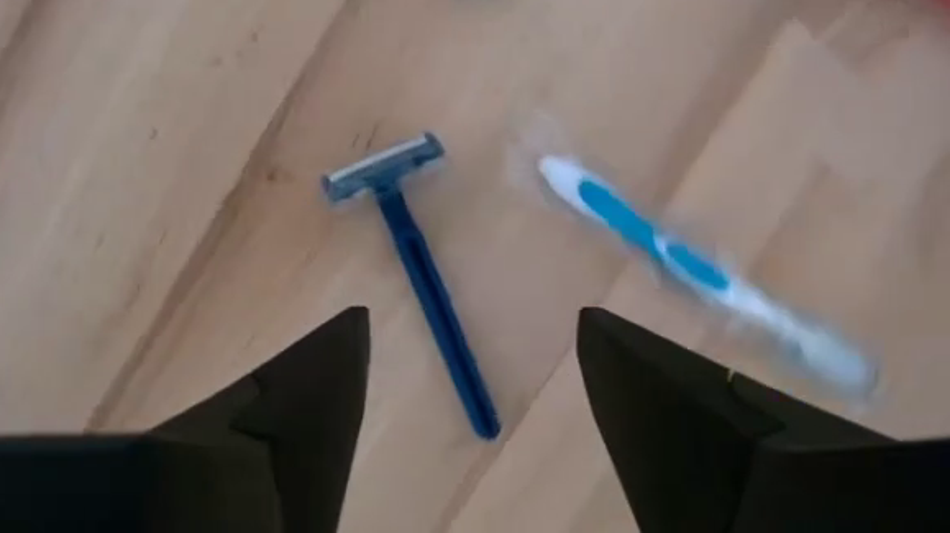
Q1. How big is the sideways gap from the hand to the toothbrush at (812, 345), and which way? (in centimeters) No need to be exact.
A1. Best guess: 15 centimeters to the right.

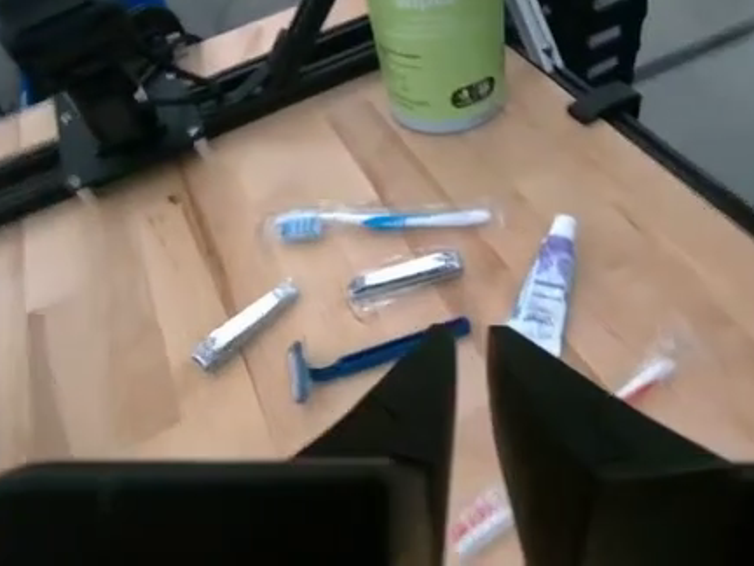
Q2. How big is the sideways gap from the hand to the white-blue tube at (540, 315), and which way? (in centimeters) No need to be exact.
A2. Best guess: 6 centimeters to the right.

